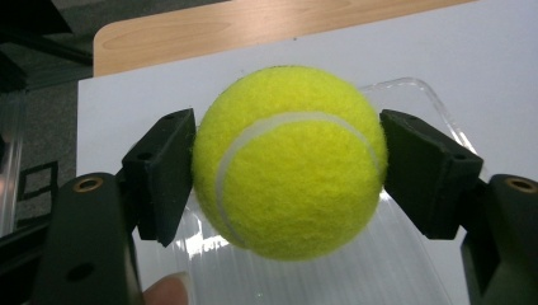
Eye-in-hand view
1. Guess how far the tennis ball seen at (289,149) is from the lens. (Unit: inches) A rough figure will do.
Approximately 3 inches.
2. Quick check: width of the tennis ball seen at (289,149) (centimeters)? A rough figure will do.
roughly 7 centimeters
